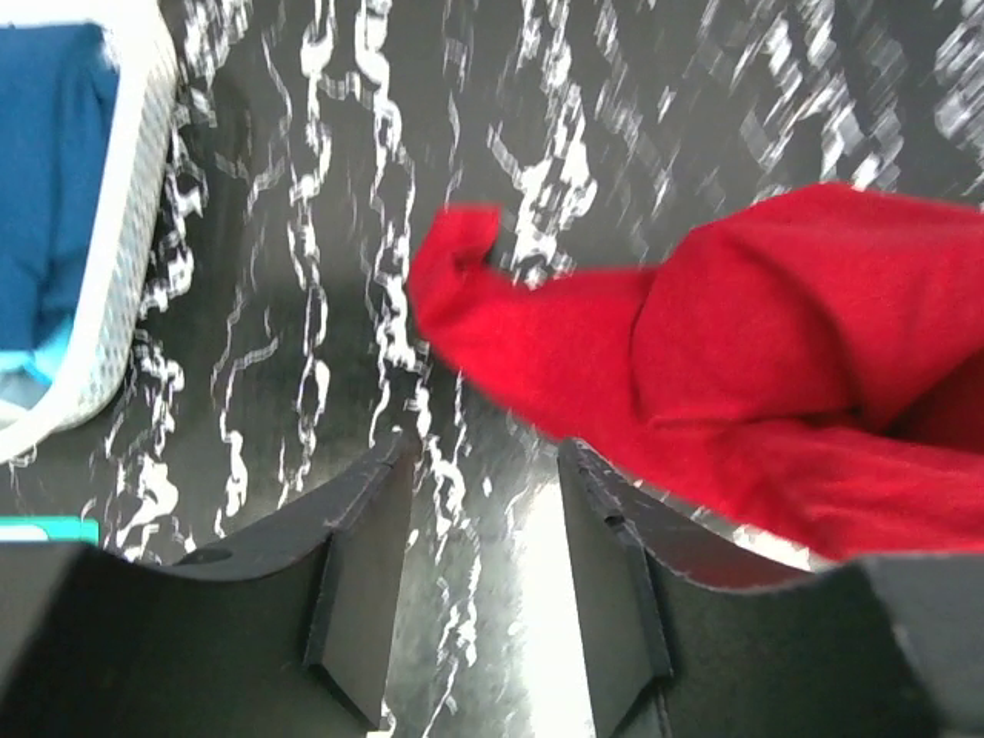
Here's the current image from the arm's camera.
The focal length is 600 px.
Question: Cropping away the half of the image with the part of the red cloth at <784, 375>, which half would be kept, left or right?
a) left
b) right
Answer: a) left

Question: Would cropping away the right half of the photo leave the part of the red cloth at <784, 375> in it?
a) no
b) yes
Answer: a) no

